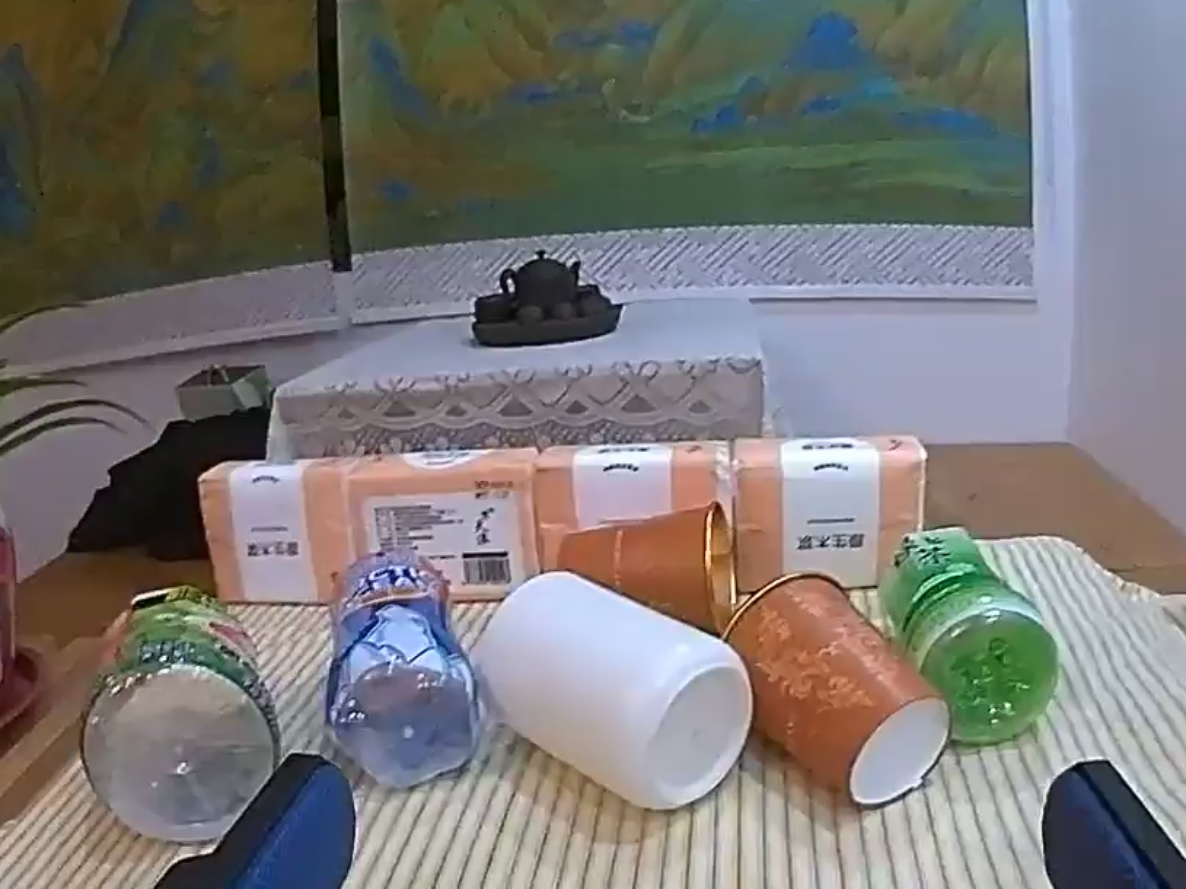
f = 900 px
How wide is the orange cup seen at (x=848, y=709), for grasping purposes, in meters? approximately 0.061 m
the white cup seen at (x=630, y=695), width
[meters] approximately 0.068 m
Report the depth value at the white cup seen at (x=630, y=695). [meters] approximately 0.317 m
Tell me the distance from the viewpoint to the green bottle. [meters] approximately 0.358 m
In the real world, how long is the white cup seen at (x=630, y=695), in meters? approximately 0.115 m
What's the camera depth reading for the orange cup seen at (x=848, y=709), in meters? approximately 0.327 m
